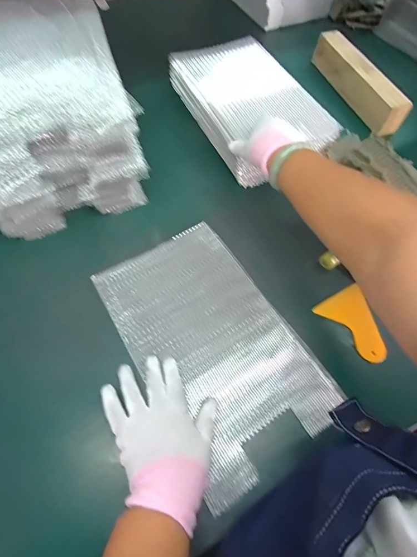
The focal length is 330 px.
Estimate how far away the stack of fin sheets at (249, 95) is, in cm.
65.7
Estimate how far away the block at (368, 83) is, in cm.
69.0
